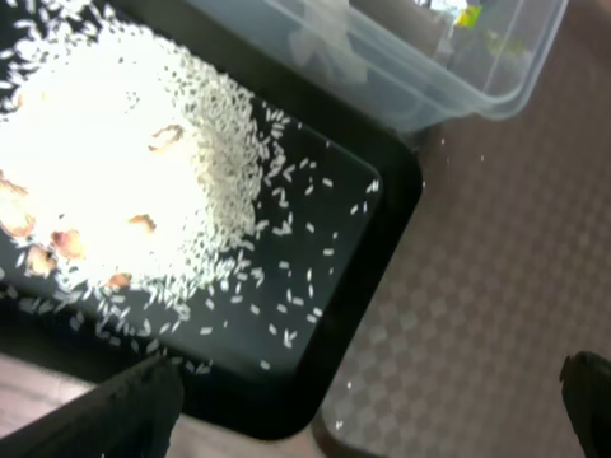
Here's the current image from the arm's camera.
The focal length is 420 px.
**Question:** Along the gripper's pointing direction, would the black tray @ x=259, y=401 lie beyond a 200 millimeters advance? Return JSON.
**Answer:** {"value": false}

**Question:** The black tray is on the left or the right of the end effector? Return JSON.
**Answer:** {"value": "left"}

**Question:** in gripper frame, up/down to the black tray in millimetres? Return JSON. Use signs: + is down.
**Answer:** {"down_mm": 134}

